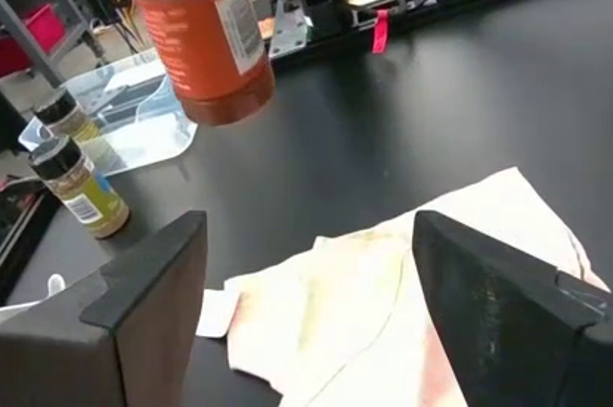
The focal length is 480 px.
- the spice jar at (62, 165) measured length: 11.0 cm.
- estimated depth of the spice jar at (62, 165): 43.2 cm.
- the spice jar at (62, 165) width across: 4.0 cm.
